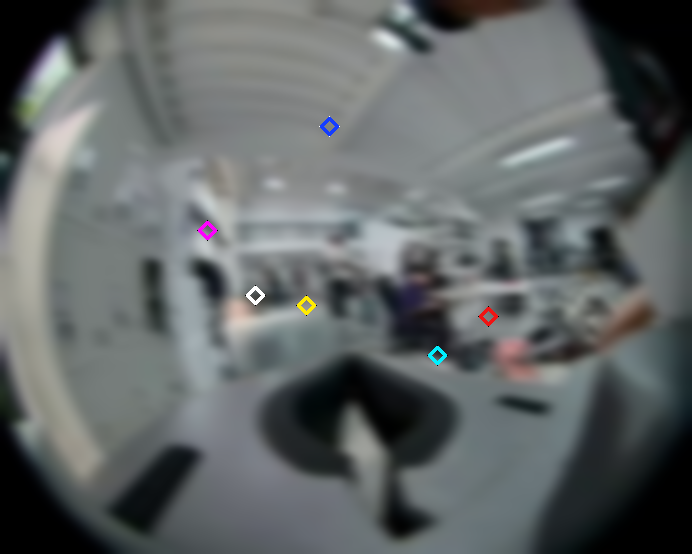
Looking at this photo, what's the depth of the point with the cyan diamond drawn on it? Roughly 155 cm
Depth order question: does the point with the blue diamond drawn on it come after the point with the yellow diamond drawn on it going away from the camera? No
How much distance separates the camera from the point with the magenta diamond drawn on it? Roughly 312 cm
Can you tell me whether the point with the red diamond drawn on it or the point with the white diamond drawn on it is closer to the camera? The point with the red diamond drawn on it
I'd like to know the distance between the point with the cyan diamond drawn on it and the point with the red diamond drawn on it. Roughly 194 cm
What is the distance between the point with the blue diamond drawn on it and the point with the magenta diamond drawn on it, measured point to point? Roughly 357 cm
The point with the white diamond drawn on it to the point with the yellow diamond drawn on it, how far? Roughly 176 cm
